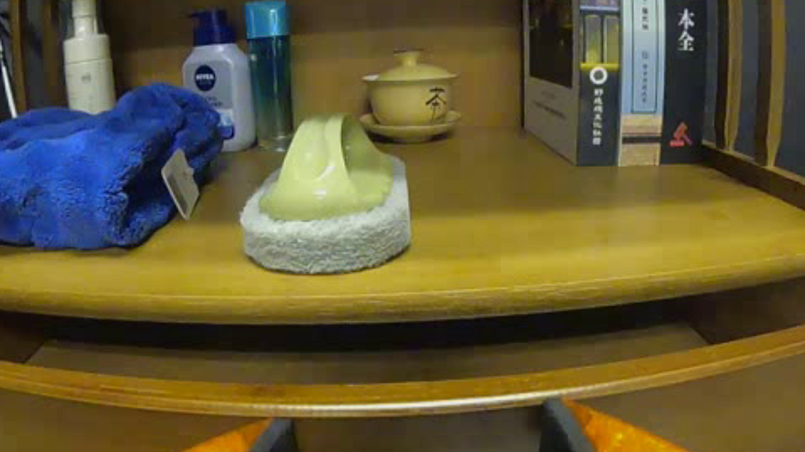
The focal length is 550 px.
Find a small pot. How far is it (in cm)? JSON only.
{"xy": [412, 89], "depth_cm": 44.8}
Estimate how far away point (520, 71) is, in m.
0.537
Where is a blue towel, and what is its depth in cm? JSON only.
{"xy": [37, 182], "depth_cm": 22.5}
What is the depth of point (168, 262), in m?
0.238
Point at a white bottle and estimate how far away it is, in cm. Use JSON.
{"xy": [217, 68], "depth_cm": 44.3}
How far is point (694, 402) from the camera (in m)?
0.138
